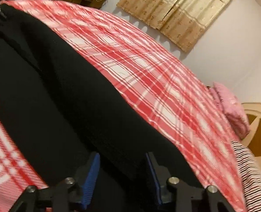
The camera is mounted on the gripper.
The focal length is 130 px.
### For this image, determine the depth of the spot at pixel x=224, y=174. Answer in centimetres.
29.6

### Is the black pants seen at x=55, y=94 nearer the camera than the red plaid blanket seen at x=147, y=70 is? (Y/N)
Y

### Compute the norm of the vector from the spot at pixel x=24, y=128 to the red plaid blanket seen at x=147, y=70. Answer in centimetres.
39.9

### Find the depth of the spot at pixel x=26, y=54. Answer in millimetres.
168

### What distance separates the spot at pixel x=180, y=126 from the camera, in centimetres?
31.6

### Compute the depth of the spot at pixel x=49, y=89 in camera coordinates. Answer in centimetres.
16.2

